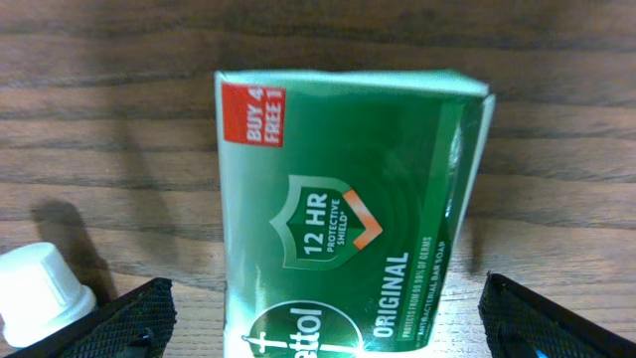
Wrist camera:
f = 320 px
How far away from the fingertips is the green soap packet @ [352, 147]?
5.2 cm
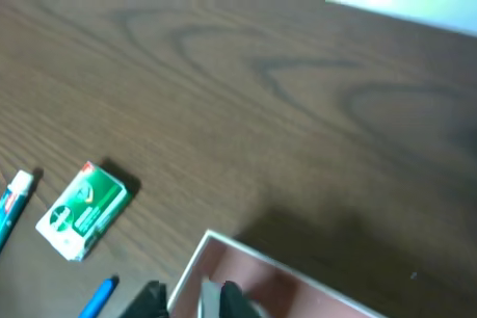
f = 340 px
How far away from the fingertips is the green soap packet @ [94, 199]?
25.5 cm
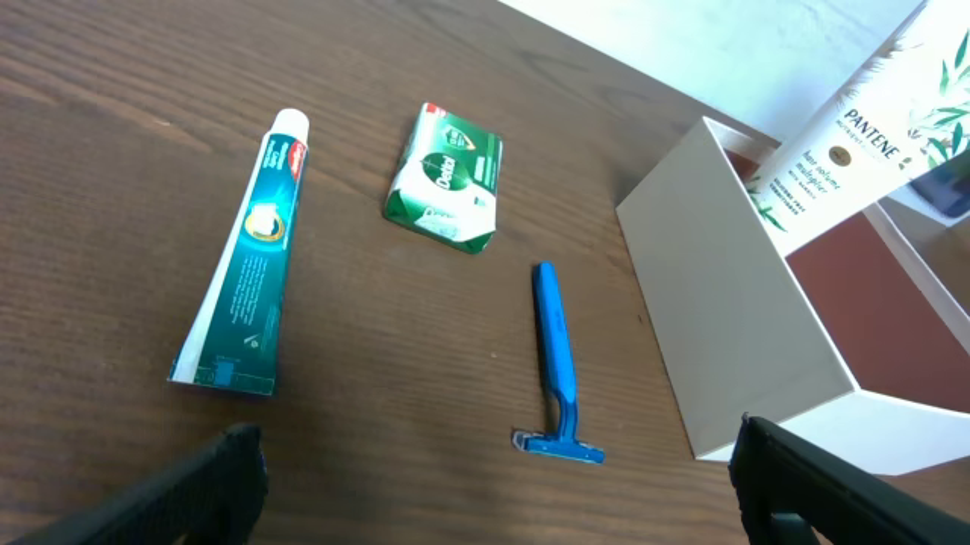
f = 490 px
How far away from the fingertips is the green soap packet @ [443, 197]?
17.7 cm
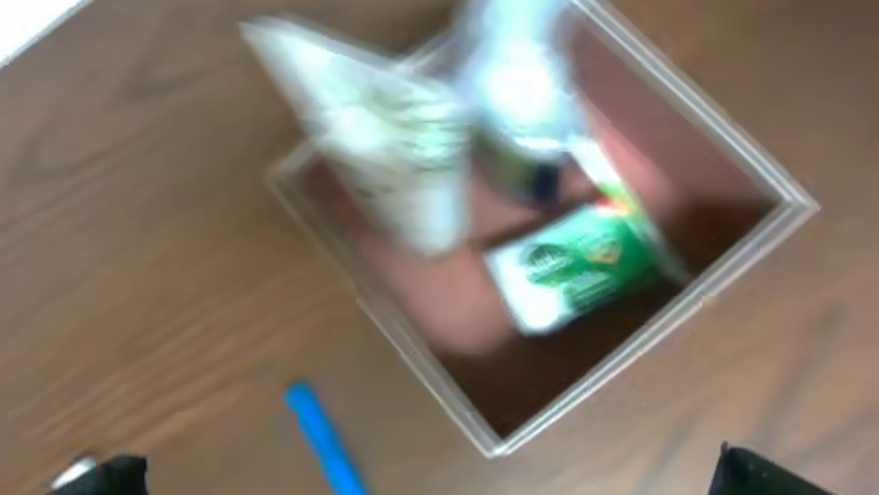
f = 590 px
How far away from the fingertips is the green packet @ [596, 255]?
27.5 cm
